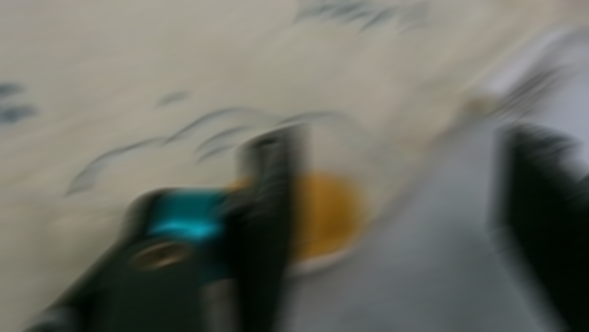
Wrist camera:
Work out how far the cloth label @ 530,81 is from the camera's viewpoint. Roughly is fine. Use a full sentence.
The distance from the camera to the cloth label @ 530,81 is 11 centimeters.
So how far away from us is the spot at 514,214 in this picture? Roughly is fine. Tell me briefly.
The spot at 514,214 sits 8 centimeters from the camera.
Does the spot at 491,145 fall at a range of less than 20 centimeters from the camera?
Yes
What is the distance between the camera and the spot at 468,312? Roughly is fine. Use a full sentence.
The z-distance from the camera to the spot at 468,312 is 10 centimeters.
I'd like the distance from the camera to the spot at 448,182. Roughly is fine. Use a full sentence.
The range from the camera to the spot at 448,182 is 10 centimeters.
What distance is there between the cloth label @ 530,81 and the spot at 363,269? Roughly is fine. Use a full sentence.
The actual distance between the cloth label @ 530,81 and the spot at 363,269 is close to 6 centimeters.
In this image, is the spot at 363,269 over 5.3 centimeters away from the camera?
Yes
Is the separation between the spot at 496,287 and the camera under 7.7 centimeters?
No
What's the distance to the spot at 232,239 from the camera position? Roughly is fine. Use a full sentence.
The spot at 232,239 lies at roughly 7 centimeters from the camera.
